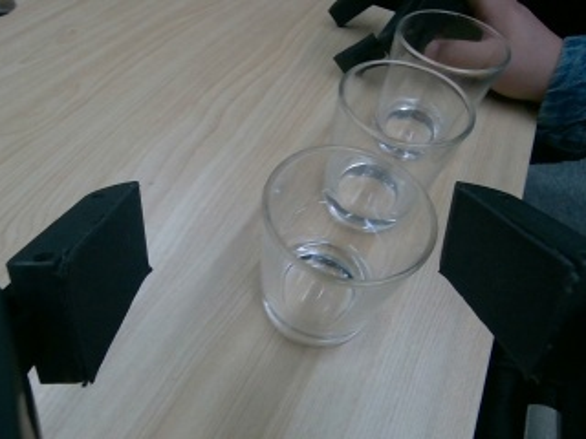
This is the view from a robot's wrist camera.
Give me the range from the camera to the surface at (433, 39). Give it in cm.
Seen from the camera, the surface at (433, 39) lies at a depth of 29.5 cm.
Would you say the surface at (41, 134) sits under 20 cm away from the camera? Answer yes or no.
No.
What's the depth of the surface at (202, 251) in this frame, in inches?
The camera is separated from the surface at (202, 251) by 9.5 in.
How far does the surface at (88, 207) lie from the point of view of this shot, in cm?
Measured from the camera, the surface at (88, 207) is 8.3 cm away.
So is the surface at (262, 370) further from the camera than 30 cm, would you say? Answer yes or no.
No.
